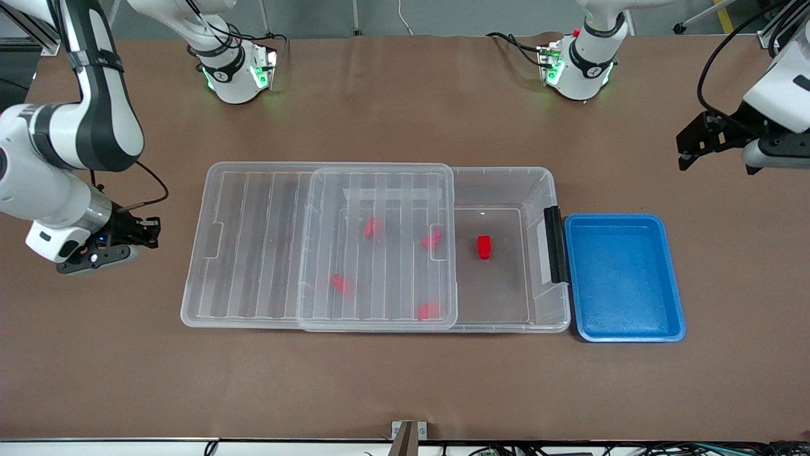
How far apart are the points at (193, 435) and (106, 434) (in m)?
0.200
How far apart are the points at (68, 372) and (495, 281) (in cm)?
108.3
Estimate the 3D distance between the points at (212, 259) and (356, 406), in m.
0.475
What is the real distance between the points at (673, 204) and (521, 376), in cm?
65.1
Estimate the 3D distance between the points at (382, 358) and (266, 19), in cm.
223.3
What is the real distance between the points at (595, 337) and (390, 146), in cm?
75.3
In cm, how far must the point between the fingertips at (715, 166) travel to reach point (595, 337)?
54.1
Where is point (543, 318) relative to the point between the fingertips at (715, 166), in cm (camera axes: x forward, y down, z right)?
44.5, 31.6, -10.1
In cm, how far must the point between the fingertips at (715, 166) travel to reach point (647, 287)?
55.9
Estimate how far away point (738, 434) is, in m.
0.949
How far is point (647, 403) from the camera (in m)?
0.980
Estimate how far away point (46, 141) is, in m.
0.574
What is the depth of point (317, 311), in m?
0.879
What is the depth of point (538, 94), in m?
1.302
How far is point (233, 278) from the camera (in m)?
0.905
